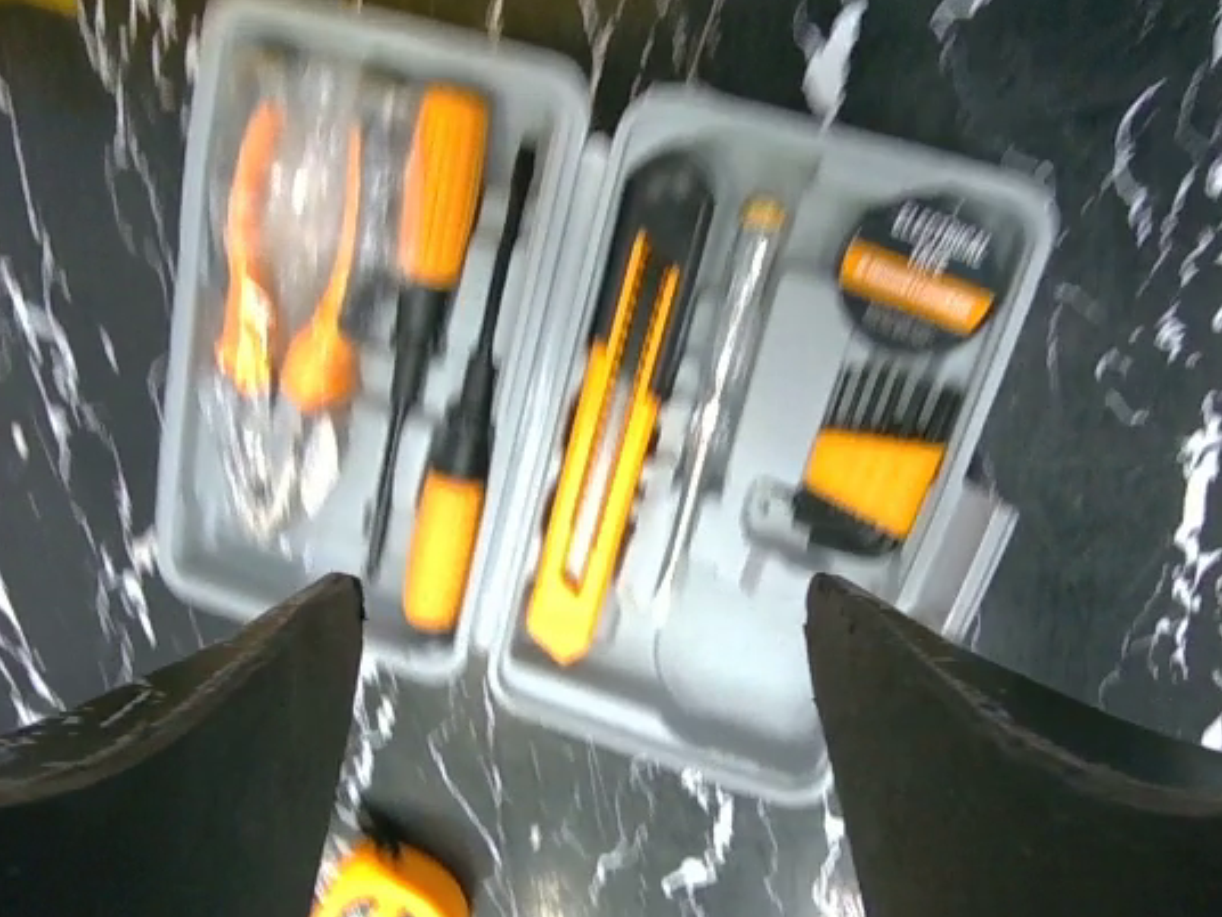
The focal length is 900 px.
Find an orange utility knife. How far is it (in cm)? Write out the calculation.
Location: (646, 297)
Edge pixels: (563, 663), (680, 154)
Size in pixels = √((680 − 563)² + (663 − 154)²) = 522 px
Actual size ≈ 16.3 cm
Depth = focal length × actual size ÷ size in pixels = 900 × 16.3 ÷ 522 = 28.1 cm
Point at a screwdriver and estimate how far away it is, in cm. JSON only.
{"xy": [447, 147], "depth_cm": 25.7}
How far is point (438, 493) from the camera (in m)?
0.291
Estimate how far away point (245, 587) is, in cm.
32.1
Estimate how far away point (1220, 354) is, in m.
0.255
